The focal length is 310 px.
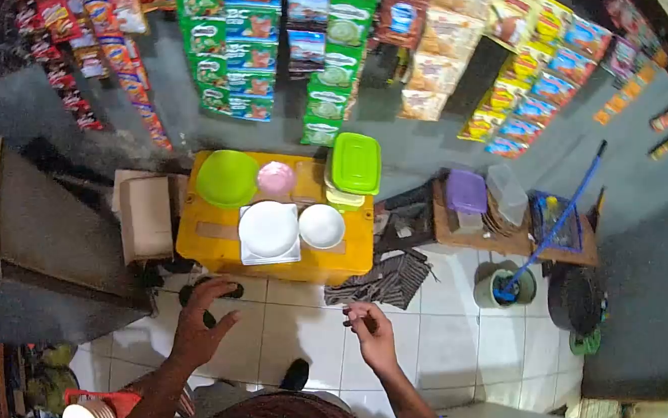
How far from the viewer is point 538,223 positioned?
4.147ft

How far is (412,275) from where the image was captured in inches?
63.83

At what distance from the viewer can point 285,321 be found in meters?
1.426

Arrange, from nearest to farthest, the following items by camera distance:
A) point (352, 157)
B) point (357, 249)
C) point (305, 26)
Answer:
1. point (305, 26)
2. point (352, 157)
3. point (357, 249)

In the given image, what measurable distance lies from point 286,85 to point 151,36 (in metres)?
0.452

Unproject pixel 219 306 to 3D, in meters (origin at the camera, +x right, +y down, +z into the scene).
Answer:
(-0.551, 0.467, 1.370)

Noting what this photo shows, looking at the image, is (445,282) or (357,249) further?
(445,282)

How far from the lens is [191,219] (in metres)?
1.068

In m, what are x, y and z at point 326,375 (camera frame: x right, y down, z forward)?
(-0.019, 0.812, 1.371)

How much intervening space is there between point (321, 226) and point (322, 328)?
60.4 centimetres

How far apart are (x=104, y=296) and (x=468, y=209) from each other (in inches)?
67.62

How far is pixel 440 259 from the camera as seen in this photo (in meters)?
1.678

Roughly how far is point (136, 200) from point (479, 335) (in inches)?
77.61

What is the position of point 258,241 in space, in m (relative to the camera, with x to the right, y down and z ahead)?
(-0.252, 0.107, 1.010)

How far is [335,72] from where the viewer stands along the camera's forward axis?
60.2 cm

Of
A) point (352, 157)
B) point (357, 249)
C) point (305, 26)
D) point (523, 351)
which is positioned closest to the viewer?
point (305, 26)

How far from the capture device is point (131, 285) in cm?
124.0

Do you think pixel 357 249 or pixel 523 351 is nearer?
pixel 357 249

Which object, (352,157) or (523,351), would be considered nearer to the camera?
(352,157)

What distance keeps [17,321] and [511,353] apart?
282.0cm

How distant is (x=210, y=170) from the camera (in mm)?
1118

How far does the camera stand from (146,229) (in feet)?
4.157

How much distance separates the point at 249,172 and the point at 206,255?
35.1 centimetres
